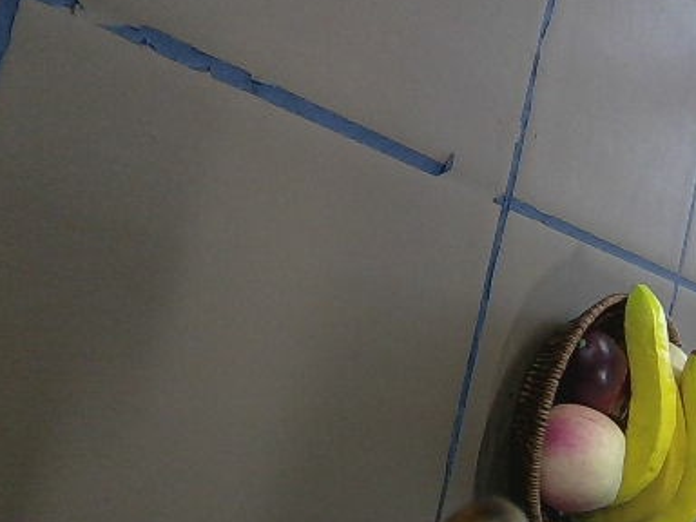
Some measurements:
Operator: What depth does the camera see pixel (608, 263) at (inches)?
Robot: About 30.7 in from the camera.
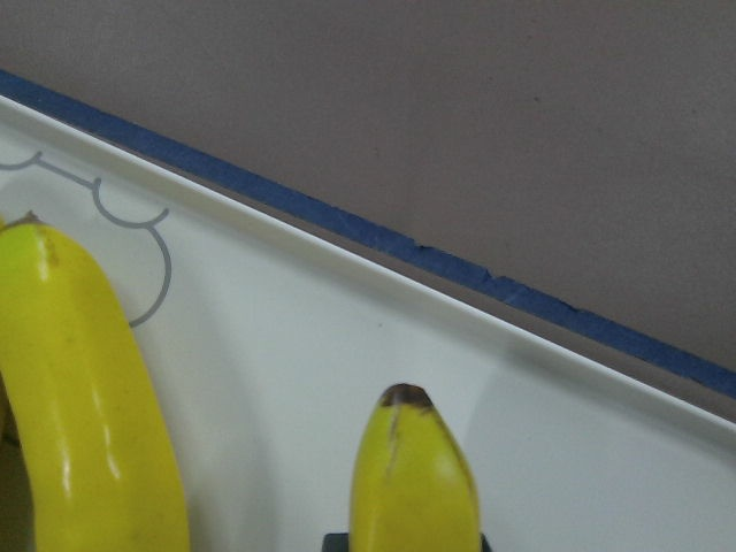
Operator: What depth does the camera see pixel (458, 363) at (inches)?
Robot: About 7.8 in from the camera.
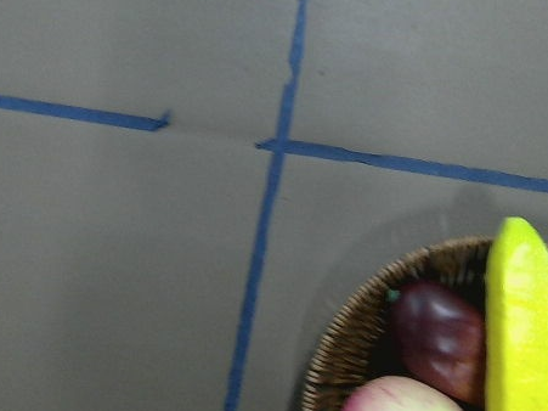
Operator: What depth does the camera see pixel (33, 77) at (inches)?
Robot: About 16.2 in from the camera.
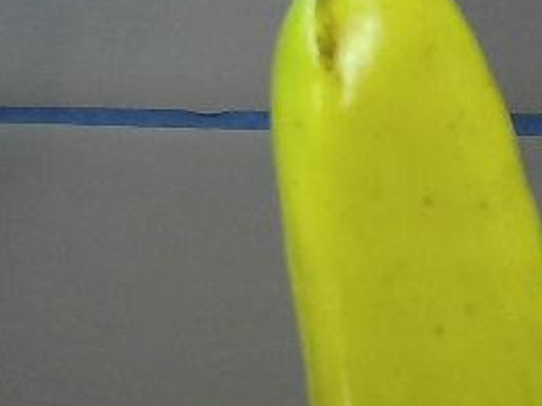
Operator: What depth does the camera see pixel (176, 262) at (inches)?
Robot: About 20.2 in from the camera.
